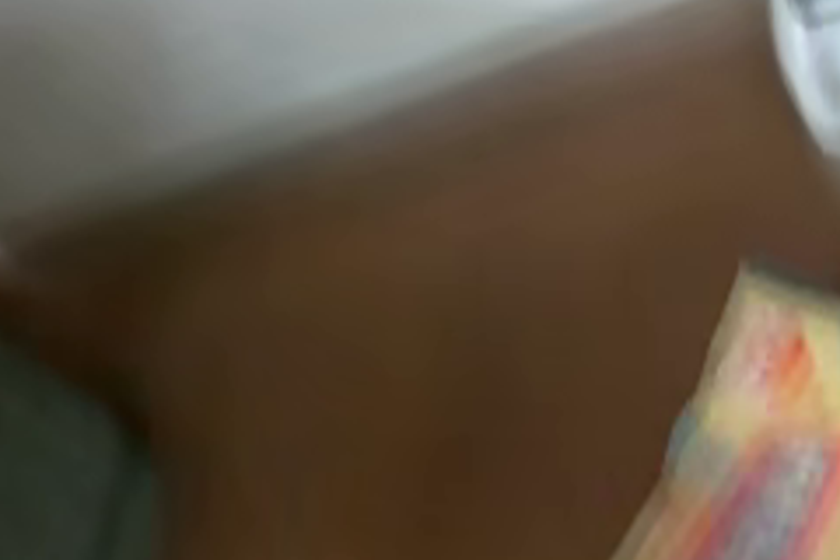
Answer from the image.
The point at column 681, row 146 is 0 mm above the table.
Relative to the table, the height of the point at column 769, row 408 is 39 mm.
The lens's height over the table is 394 mm.
